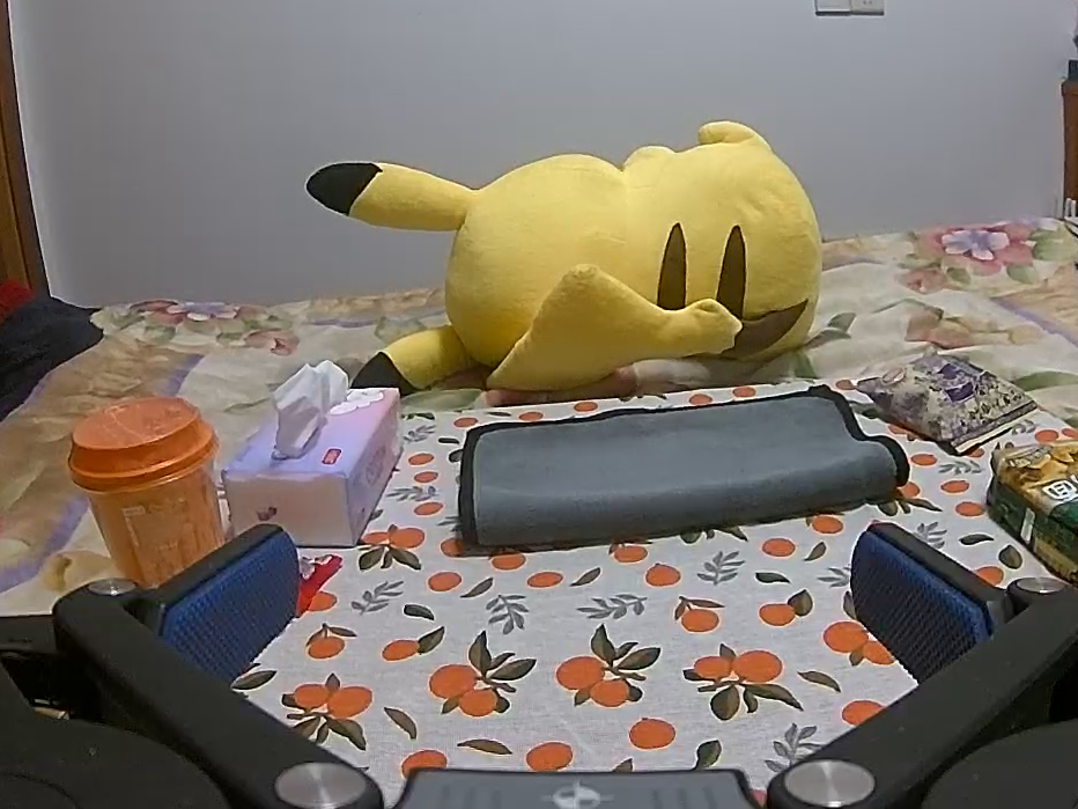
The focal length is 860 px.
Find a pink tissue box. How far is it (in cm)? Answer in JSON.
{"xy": [318, 476], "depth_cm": 51.9}
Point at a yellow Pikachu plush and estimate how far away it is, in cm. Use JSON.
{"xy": [632, 259], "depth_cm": 81.3}
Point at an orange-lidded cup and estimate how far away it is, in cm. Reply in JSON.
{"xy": [146, 492], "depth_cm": 37.4}
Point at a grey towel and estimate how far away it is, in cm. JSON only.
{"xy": [672, 472], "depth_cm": 57.0}
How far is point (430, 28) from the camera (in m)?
1.741
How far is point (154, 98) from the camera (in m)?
1.732
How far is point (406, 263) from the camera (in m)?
1.891
